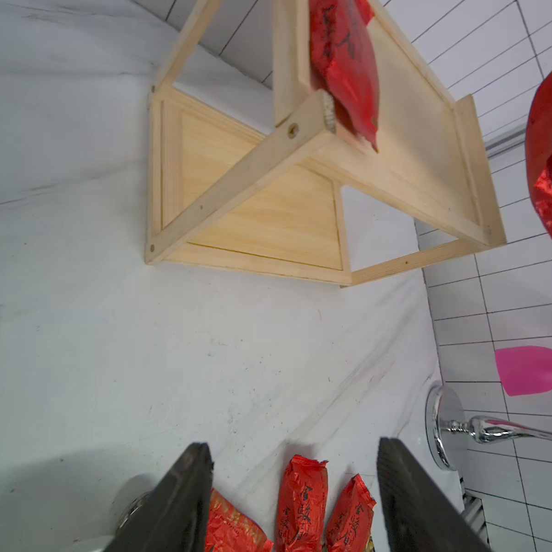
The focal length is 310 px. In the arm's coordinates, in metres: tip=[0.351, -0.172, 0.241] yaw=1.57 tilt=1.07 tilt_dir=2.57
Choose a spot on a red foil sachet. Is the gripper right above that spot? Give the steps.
Red foil sachet: pixel (343, 56)
Going straight down, the gripper lands at: (89, 423)
Gap right in the image ~ 0.022 m
Gap up in the image ~ 0.166 m
Image right, in the arm's axes = (cos(yaw), sin(yaw)) = (cos(1.57), sin(1.57)) = (0.001, 1.000)
Image up, in the arm's axes = (-sin(yaw), cos(yaw)) = (-1.000, 0.001)
Move = gap right * image right + gap up * image up = 0.022 * (0.001, 1.000) + 0.166 * (-1.000, 0.001) = (-0.166, 0.022) m
Goal = tip + move = (0.351, -0.172) + (-0.166, 0.022) = (0.185, -0.150) m
Length of the move = sqrt((-0.166)**2 + 0.022**2) = 0.167 m
Lined up (within 0.02 m)? 0.167 >= 0.02, so no
